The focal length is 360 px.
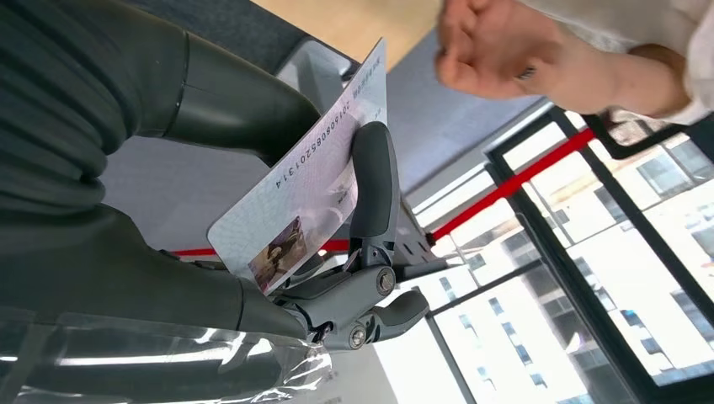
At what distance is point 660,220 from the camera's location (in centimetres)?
281.4

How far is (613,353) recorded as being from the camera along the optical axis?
107.03 inches

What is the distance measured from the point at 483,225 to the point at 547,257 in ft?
2.251

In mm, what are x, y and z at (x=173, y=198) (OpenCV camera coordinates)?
(-1024, -49, 2032)

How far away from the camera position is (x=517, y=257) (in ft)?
11.066

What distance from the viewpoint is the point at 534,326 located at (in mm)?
3131

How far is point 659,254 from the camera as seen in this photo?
2.738m

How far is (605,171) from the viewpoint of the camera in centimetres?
307.2

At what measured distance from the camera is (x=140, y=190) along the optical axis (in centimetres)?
185.4

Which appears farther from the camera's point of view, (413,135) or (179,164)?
(413,135)

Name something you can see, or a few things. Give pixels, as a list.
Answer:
- white ID card (305, 199)

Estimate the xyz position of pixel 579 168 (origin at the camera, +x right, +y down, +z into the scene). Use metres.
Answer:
(1.986, -0.339, 3.194)

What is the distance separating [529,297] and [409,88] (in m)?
2.209

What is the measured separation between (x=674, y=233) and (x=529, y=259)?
105.6 centimetres

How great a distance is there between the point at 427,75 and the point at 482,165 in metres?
1.641

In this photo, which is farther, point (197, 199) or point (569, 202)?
point (569, 202)

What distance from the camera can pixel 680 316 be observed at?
2600mm

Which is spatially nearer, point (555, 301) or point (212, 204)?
point (212, 204)
